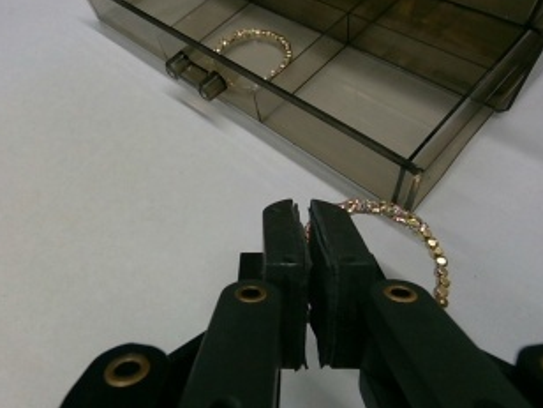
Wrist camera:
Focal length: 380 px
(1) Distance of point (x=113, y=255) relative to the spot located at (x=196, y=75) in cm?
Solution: That's roughly 9.0 cm.
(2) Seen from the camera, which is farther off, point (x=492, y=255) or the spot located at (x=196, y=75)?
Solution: The spot located at (x=196, y=75).
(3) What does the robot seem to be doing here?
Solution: It seems to be putting beaded bracelets into a clear compartment box.
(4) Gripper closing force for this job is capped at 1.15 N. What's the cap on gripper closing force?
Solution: 1.15 N
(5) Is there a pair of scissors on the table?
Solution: No, there are no scissors in view.
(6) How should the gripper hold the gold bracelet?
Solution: Pinch it lightly so the beads don't get damaged.
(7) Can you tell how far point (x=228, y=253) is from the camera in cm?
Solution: Somewhere near 14.7 cm.
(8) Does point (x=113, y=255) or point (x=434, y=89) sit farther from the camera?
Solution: Point (x=434, y=89) is the farther one.
